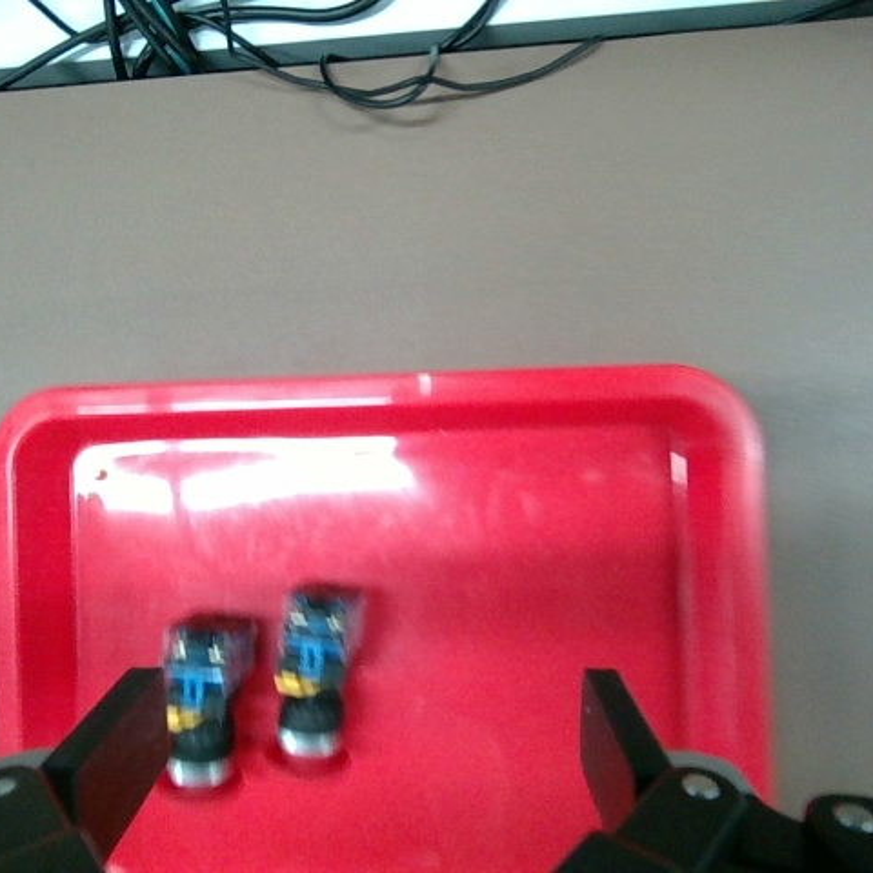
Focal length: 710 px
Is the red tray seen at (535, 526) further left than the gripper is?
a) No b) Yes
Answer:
a
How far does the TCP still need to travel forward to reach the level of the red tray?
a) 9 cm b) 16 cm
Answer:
b
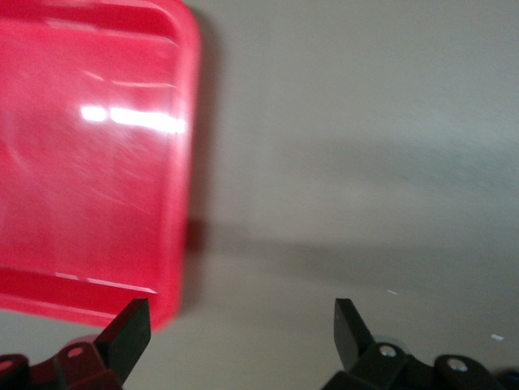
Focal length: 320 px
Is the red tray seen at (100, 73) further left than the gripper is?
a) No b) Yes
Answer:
b
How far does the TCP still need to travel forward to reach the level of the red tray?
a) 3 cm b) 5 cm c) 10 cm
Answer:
c
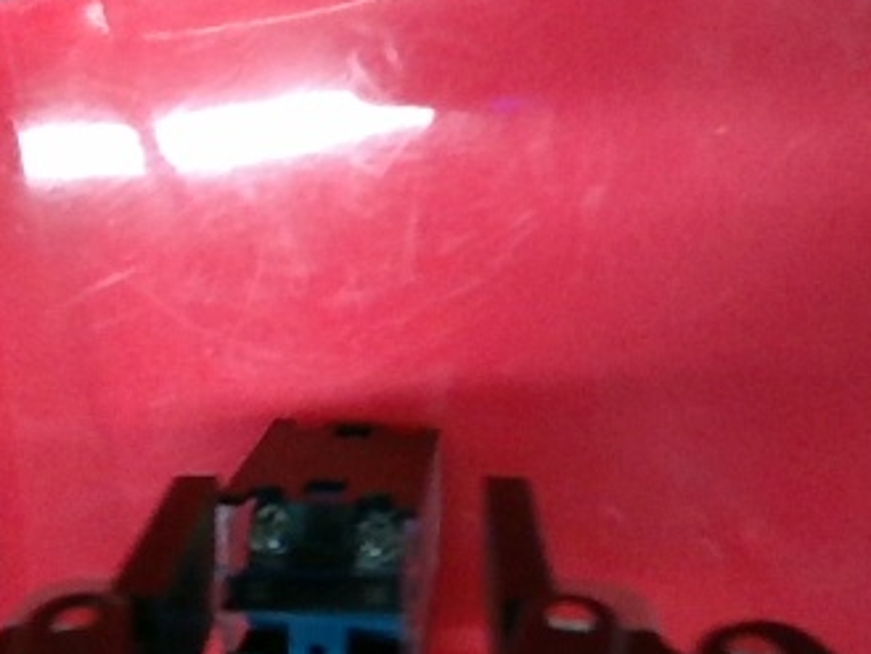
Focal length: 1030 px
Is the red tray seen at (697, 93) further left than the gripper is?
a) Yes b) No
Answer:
b
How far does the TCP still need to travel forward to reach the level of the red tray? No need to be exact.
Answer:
1 cm.
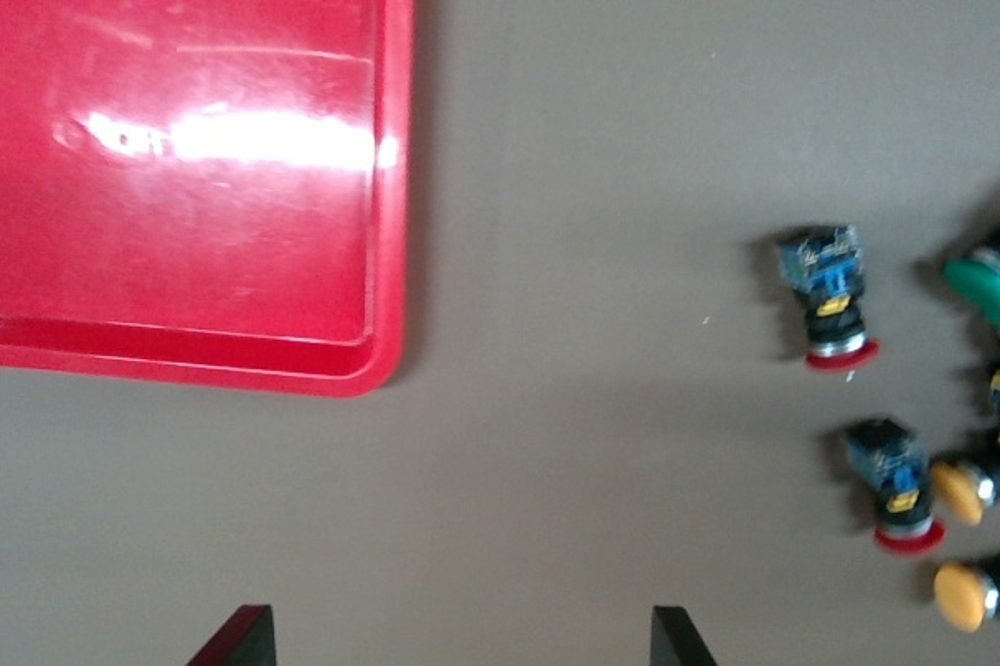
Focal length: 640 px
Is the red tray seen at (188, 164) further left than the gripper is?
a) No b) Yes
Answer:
b
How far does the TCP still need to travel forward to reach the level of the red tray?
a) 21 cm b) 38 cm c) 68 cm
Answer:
a
